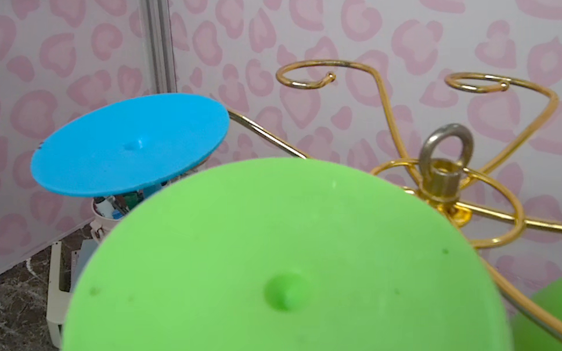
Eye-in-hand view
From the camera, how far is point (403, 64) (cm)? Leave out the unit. 49.6
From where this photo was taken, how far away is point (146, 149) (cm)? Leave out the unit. 14.9
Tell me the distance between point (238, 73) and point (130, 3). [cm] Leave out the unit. 22.0
